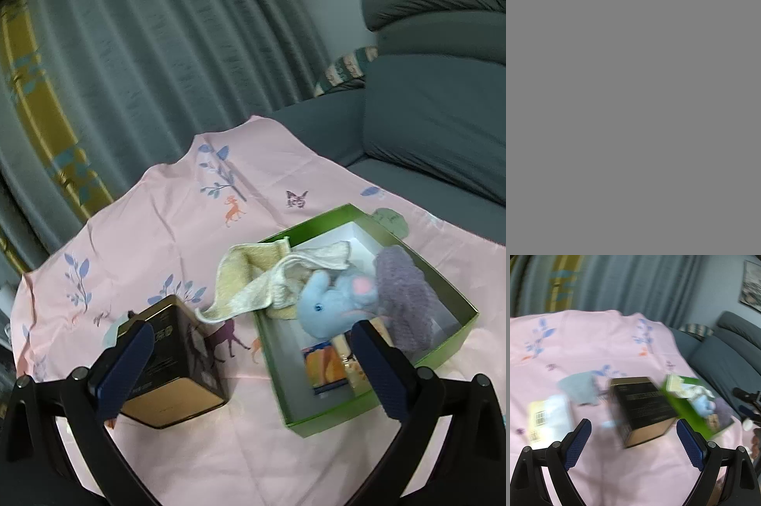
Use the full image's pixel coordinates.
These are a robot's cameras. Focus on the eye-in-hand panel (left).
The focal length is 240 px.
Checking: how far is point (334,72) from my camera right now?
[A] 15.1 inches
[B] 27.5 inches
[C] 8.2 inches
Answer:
B
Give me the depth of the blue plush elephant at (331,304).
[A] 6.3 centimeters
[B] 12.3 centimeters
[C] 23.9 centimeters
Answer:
C
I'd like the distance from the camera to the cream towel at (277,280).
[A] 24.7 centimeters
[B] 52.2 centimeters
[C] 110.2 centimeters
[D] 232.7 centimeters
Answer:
A
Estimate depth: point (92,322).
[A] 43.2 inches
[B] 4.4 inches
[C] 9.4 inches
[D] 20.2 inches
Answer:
D
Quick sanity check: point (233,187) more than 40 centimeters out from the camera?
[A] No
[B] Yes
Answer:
B
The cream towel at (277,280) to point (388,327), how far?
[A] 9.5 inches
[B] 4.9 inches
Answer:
B
